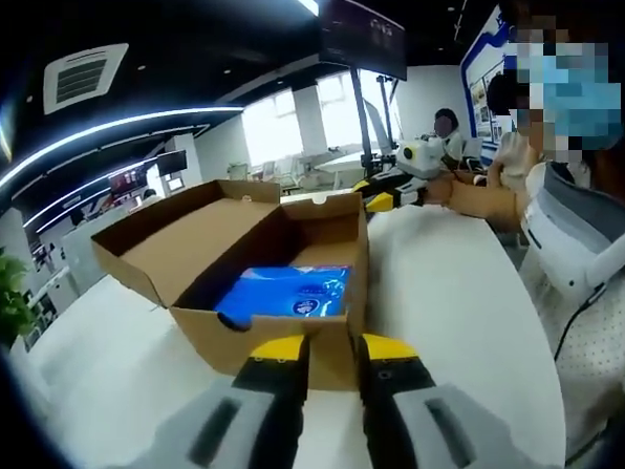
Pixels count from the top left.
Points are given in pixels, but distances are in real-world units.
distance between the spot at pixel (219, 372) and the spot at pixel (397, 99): 180.3 in
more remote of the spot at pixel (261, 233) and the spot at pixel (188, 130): the spot at pixel (188, 130)
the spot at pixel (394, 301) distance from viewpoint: 9.6 in
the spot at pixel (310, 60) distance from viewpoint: 125.0 in
